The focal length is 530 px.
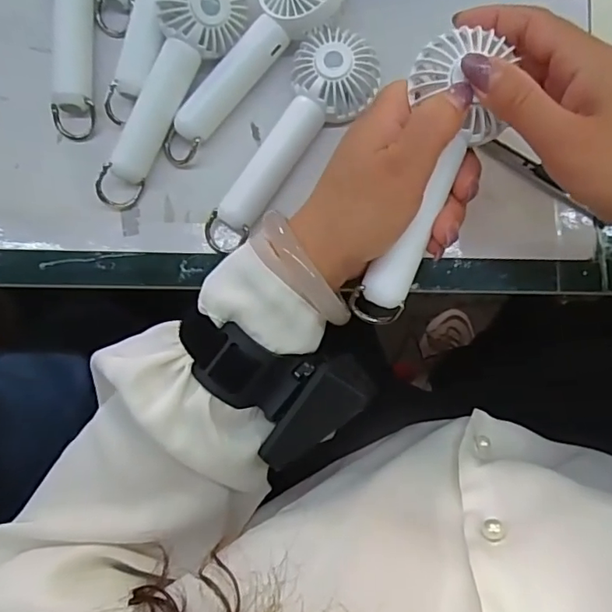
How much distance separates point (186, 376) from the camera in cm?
26.9

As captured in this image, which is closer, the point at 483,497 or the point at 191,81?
the point at 483,497

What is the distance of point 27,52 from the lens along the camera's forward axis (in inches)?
14.88

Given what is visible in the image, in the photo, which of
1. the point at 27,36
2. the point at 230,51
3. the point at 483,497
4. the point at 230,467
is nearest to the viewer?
the point at 483,497

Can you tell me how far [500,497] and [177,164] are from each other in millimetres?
279

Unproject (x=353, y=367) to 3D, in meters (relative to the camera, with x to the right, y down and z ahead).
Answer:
(0.024, 0.031, 0.273)

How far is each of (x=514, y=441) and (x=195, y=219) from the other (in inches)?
9.77

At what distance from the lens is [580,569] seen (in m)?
0.202

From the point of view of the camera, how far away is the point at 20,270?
1.221ft

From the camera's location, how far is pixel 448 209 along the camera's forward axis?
0.885 feet

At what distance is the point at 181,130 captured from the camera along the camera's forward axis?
0.343m

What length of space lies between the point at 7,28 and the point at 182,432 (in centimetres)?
32.2

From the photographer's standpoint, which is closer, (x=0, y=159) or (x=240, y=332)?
(x=240, y=332)

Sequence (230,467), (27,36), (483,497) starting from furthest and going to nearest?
1. (27,36)
2. (230,467)
3. (483,497)

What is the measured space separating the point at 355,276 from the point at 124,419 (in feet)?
0.444

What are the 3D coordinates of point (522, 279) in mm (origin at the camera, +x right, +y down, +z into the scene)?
(145, -18, 344)

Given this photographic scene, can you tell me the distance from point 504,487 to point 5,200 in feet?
1.195

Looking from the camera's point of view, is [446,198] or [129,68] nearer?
[446,198]

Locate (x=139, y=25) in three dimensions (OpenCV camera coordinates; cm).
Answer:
(-11.0, -18.6, 34.3)

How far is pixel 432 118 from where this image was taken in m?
0.232

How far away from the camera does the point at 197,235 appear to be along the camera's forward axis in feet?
1.172

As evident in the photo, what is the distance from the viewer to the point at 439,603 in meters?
0.200

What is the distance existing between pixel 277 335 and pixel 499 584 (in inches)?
5.47
